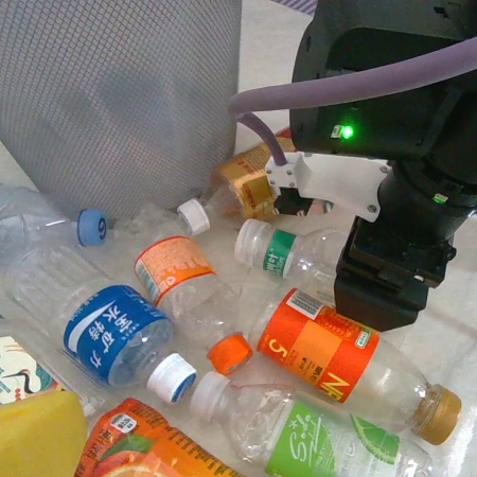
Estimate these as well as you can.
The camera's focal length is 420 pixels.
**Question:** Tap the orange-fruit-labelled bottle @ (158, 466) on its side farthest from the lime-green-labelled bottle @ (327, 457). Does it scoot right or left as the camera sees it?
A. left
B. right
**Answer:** B.

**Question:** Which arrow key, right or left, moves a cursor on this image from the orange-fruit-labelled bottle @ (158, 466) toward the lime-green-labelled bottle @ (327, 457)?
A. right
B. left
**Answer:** A.

